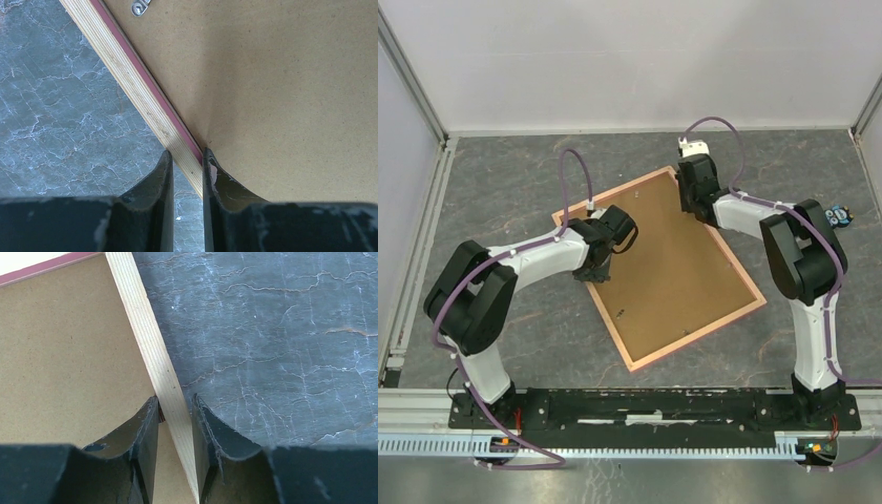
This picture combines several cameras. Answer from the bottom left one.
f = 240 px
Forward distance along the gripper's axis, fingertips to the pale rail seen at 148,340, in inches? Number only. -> 1.3
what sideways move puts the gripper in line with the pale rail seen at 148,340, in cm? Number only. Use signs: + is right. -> -1.7
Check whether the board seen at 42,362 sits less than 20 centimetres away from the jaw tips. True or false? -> True.
